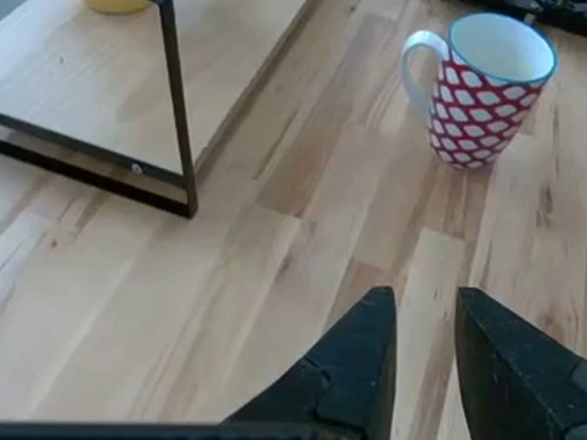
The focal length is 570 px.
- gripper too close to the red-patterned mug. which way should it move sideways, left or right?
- left
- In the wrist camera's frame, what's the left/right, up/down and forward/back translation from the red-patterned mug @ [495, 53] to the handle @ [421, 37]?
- 59 mm left / 9 mm up / 12 mm back
